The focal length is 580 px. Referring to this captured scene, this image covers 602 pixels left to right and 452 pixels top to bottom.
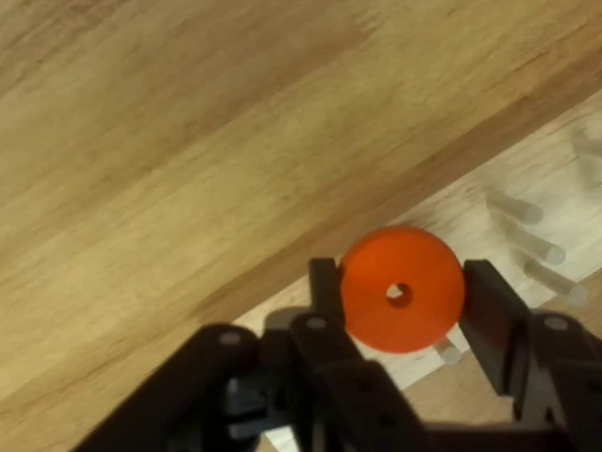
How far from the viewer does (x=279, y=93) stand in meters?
0.19

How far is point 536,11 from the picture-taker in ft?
0.63

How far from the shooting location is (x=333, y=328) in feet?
0.41

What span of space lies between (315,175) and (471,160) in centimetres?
5.3

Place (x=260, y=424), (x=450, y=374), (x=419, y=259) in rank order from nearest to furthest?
(x=260, y=424)
(x=419, y=259)
(x=450, y=374)

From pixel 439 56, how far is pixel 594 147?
0.185ft

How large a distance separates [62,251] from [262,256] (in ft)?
0.22

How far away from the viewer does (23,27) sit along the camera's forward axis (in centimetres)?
17.7

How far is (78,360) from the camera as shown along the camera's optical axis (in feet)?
0.65

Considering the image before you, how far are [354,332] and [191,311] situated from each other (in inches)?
2.59

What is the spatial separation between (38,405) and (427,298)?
0.462 ft

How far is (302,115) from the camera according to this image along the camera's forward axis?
190 millimetres

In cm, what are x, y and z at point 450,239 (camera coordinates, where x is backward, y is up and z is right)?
(-19.2, -0.4, 5.0)

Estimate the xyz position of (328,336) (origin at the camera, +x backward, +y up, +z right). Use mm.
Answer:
(-121, -23, 6)

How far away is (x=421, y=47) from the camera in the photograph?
190mm

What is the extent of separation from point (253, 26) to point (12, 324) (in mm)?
128

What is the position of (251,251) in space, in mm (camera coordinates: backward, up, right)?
(-198, -9, -17)

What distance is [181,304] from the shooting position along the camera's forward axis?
199 millimetres

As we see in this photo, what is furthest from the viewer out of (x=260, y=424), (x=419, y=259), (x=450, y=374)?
(x=450, y=374)

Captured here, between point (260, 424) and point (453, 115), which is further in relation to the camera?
point (453, 115)

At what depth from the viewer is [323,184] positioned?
19.5 centimetres

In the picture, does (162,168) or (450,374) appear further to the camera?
(450,374)

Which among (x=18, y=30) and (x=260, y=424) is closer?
(x=260, y=424)
